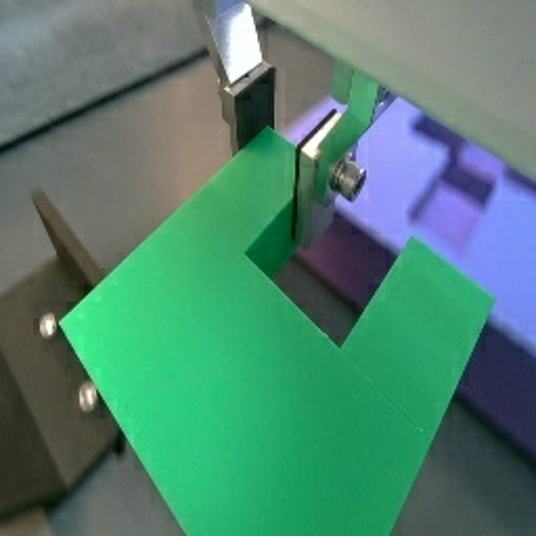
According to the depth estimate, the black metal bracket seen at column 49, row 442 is 6.7 inches from the camera.
